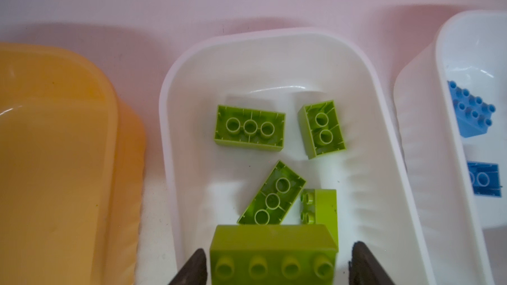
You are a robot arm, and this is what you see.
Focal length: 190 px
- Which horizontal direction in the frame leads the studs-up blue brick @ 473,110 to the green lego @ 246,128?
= left
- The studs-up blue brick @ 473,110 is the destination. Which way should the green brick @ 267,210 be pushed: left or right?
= right
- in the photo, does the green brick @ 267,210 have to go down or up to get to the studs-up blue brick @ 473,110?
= up
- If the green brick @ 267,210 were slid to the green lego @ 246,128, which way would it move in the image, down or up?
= up
